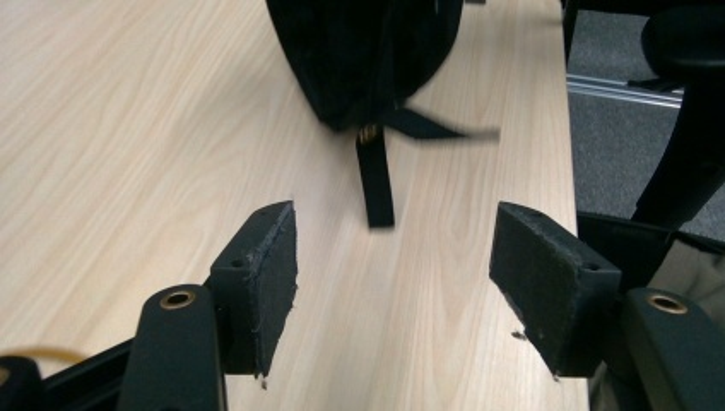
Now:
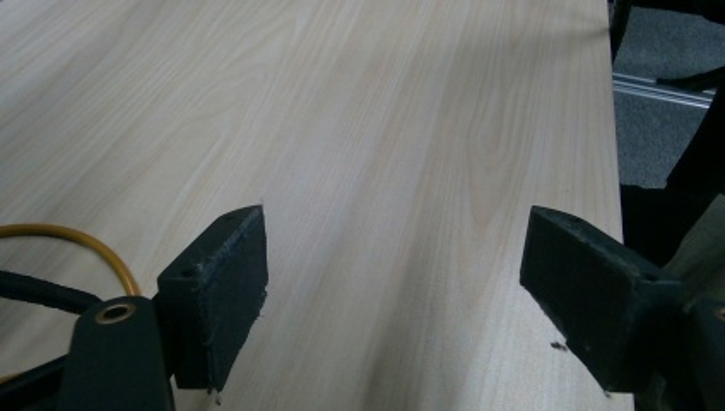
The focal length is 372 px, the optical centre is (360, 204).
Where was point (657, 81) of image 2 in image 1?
[628, 83]
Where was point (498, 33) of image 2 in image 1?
[464, 104]
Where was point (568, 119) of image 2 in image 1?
[531, 196]
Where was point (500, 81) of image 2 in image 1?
[467, 158]
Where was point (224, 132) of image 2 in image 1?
[208, 231]
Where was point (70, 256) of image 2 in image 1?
hidden
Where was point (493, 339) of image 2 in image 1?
out of view
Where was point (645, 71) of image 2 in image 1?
[617, 73]
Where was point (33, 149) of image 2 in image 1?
[21, 261]
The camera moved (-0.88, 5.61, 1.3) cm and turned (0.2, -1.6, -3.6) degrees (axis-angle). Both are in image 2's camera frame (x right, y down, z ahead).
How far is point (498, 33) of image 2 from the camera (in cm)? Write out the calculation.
Same point in image 1: (464, 104)
Lens distortion: small
Corrected for the turn = (464, 104) rotated by (-0.2, 1.6, 3.6) degrees = (481, 112)
Disparity in y = 112 - 33 = 79 px
Pixels from centre = 112 - 204 = -92 px
Depth = (focal length · move down - pixels from centre · move ahead) / disparity = (372 · 5.61 - (-92) · 1.3) / 79 = (2086.92 - (-119.6)) / 79 = 2206.52 / 79 = 27.9 cm
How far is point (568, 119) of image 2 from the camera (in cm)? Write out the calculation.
Same point in image 1: (531, 196)
Lens distortion: small
Corrected for the turn = (531, 196) rotated by (-0.2, 1.6, 3.6) degrees = (544, 208)
Disparity in y = 208 - 119 = 89 px
Pixels from centre = 208 - 204 = 4 px
Depth = (focal length · move down - pixels from centre · move ahead) / disparity = (372 · 5.61 - 4 · 1.3) / 89 = (2086.92 - 5.2) / 89 = 2081.72 / 89 = 23.4 cm
